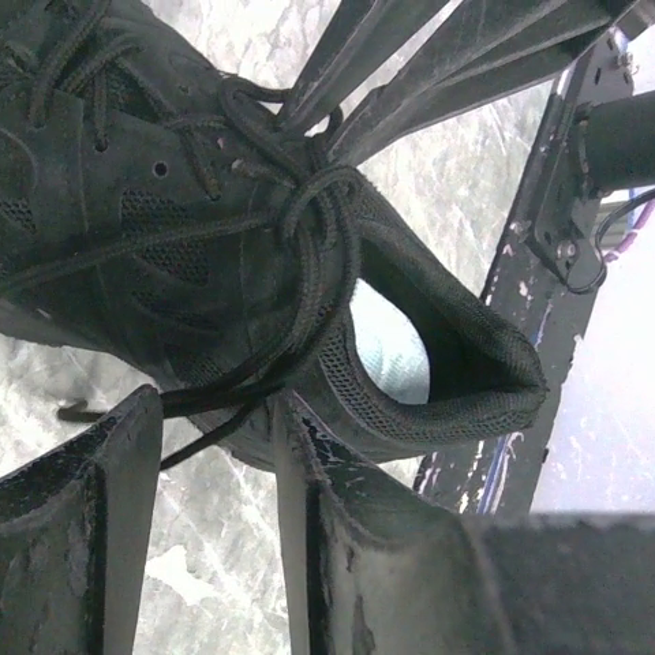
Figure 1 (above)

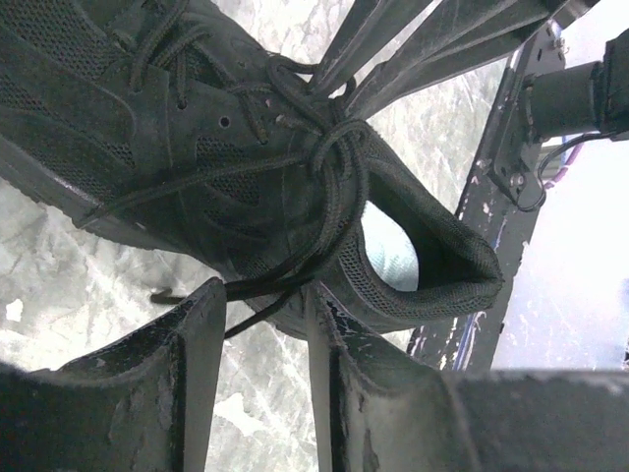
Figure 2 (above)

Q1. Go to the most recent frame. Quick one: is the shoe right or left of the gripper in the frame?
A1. left

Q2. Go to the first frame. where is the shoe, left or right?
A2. left

